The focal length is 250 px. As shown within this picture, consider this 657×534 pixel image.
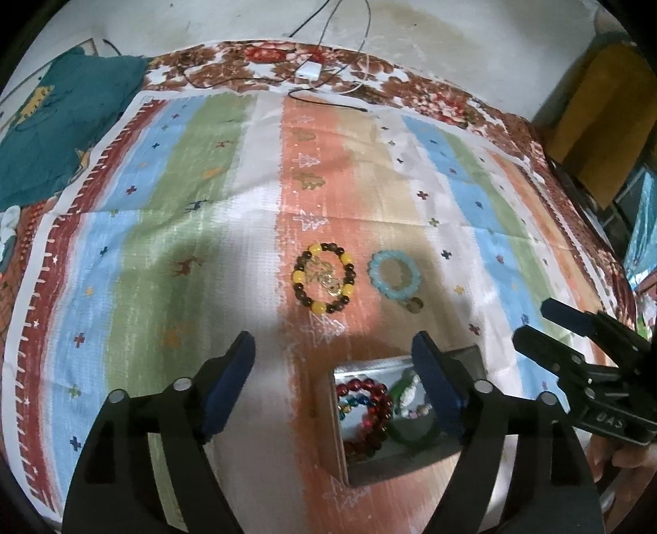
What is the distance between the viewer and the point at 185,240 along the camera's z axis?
0.251 meters

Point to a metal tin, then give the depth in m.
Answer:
[468, 355], 0.201 m

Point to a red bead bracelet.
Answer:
(380,415)

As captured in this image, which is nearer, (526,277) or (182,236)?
(182,236)

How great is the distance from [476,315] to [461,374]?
259 millimetres

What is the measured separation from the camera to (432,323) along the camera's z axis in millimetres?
277

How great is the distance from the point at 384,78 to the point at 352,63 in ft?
0.408

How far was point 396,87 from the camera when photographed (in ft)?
2.134

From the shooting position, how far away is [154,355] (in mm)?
181

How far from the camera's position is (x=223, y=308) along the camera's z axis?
22.6cm

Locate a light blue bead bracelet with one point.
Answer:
(395,276)

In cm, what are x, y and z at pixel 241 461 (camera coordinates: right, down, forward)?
(-7.6, 15.7, 15.4)

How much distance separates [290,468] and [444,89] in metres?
1.151

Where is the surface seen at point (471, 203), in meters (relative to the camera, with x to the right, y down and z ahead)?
(0.268, -0.132, 0.424)

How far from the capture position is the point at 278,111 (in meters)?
0.436

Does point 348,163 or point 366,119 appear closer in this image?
point 348,163

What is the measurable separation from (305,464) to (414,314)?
0.649 ft

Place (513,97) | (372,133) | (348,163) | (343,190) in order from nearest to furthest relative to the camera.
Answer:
(343,190) < (348,163) < (372,133) < (513,97)

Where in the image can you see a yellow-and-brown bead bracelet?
(325, 277)

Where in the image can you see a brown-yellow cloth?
[604,123]

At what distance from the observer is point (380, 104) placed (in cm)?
58.5

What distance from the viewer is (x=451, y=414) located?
0.070m
